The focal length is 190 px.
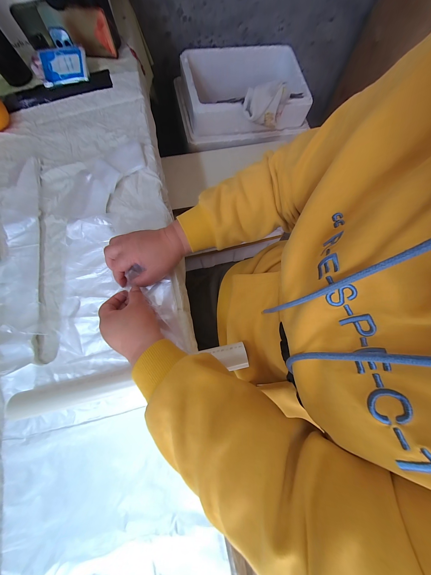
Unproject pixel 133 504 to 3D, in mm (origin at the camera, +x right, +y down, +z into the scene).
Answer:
(-118, 312, 277)

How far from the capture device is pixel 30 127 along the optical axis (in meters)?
0.432

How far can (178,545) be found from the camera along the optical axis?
26.5cm

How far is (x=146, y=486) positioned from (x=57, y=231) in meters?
0.465

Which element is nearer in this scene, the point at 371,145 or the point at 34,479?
the point at 371,145

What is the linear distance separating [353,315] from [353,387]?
59mm

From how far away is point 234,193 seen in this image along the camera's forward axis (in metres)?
0.299

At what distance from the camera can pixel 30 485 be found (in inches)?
11.20

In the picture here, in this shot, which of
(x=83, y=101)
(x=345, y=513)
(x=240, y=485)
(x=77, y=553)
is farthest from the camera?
(x=83, y=101)

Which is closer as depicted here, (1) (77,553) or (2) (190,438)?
(2) (190,438)

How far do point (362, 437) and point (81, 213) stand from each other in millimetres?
510

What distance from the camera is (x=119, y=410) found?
1.001ft

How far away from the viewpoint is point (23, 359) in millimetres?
316

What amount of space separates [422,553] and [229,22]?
1178 millimetres

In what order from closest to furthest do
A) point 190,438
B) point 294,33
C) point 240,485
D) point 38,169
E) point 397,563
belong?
point 397,563 → point 240,485 → point 190,438 → point 38,169 → point 294,33

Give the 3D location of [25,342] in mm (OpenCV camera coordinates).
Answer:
(-315, 91, 320)

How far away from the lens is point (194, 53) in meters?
0.644

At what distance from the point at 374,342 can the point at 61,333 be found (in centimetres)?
42.6

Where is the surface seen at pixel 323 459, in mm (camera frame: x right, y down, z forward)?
(90, 142, 159)

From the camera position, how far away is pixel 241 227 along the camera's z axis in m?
0.317

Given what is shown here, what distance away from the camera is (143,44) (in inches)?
24.62

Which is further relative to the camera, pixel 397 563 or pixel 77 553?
pixel 77 553

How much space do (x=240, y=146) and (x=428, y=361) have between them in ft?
2.715
